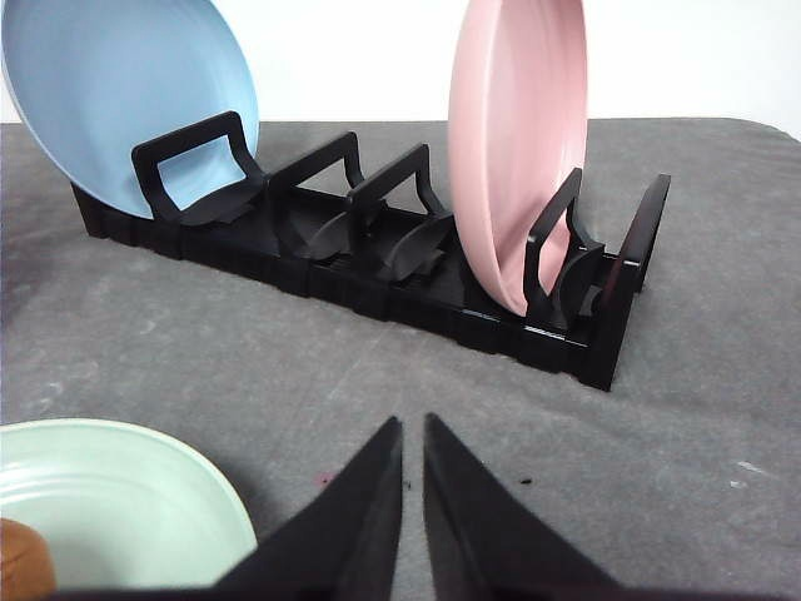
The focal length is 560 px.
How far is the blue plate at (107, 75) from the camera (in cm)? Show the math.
Physical size ≈ 18.6 cm
Opposite edges: (18, 108), (257, 108)
Size in pixels = 257 - 18 = 239 px
Depth = focal length * physical size / size in pixels = 560 * 18.6 / 239 = 43.6 cm
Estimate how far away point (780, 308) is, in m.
0.366
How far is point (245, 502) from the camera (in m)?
0.245
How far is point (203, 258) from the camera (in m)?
0.404
